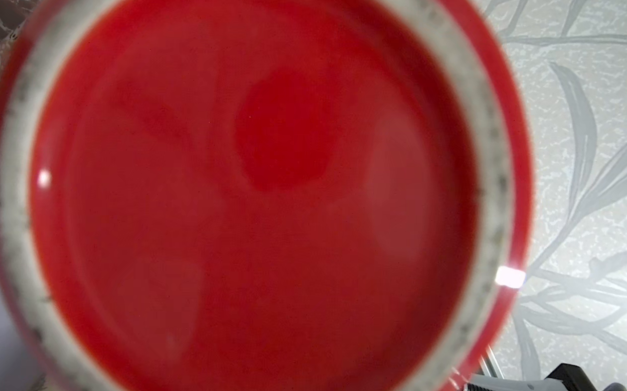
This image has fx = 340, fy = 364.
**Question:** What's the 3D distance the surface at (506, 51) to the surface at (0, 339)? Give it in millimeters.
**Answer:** 876

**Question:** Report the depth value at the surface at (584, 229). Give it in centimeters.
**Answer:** 70.5

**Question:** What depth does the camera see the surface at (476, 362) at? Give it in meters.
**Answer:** 0.073

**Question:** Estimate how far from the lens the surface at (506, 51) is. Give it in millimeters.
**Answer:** 722

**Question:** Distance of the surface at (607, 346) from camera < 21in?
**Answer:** Nope

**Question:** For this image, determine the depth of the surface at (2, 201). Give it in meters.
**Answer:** 0.054

